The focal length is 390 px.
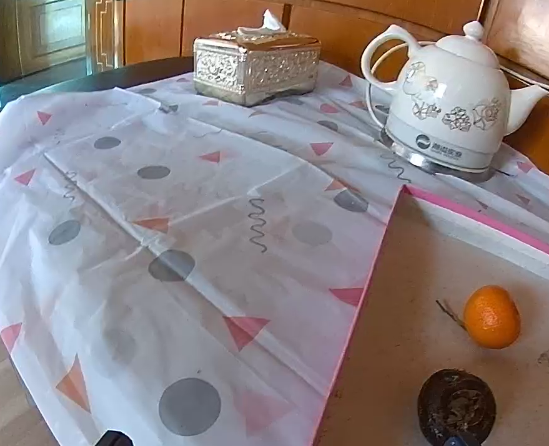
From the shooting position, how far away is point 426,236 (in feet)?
1.005

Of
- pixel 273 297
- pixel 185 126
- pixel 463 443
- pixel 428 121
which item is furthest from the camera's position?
pixel 185 126

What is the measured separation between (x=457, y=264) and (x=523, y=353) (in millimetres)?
91

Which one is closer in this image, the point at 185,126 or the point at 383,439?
the point at 383,439

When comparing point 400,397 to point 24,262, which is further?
point 24,262

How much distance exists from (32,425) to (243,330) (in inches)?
5.71

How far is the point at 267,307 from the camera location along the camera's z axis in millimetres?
225

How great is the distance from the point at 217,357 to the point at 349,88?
56.7cm

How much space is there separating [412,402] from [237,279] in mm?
130

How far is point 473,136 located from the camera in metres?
0.399

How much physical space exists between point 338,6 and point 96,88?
0.447 m

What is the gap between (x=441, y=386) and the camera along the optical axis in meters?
0.162

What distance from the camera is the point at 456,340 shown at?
215mm

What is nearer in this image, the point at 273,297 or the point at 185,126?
the point at 273,297

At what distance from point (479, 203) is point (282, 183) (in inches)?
8.16

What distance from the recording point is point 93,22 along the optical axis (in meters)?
2.115

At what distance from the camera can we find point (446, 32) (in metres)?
0.513

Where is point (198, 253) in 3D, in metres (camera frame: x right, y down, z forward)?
(-0.051, 0.020, 0.259)

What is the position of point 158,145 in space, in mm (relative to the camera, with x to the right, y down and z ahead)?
(-127, -91, 410)

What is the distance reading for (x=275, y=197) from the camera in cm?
33.2

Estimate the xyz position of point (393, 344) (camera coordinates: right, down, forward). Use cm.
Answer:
(6.9, 6.9, 20.7)

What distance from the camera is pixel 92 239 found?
262 millimetres

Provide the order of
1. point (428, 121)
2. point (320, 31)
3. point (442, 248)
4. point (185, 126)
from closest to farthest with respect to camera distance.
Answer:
1. point (442, 248)
2. point (428, 121)
3. point (185, 126)
4. point (320, 31)
